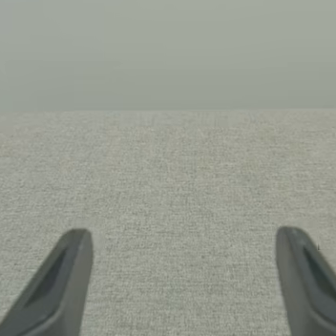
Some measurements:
Looking through the camera, the surface at <38, 196> is about 31.7 cm away.
Checking the surface at <285, 55> against the surface at <237, 161>, the farther from the camera turns out to be the surface at <285, 55>.
From where the picture was taken, the surface at <314, 282> is about 8.6 cm away.
The distance from the surface at <314, 282> to the surface at <173, 284> is 16.3 cm.
From the viewpoint of this photo, the surface at <36, 80> is 70.4 cm away.
